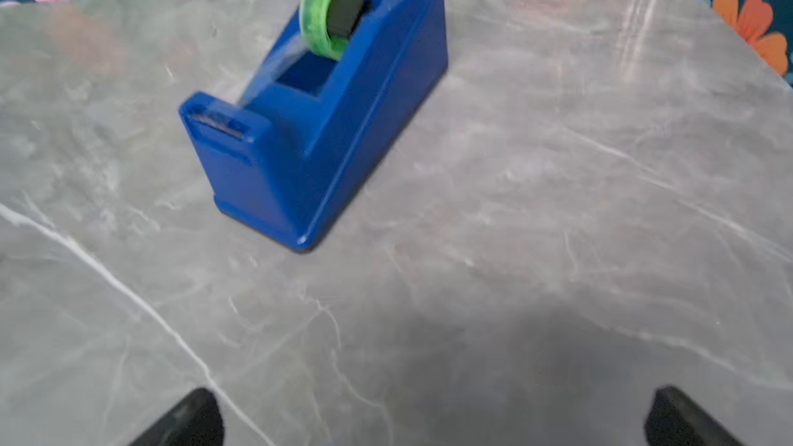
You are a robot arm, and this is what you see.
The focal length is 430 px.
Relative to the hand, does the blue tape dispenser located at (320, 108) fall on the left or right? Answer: left
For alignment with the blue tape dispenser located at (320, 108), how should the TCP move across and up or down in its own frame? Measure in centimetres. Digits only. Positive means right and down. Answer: (-4.8, -2.0)
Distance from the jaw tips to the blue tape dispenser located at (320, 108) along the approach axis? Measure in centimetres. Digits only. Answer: 12.7
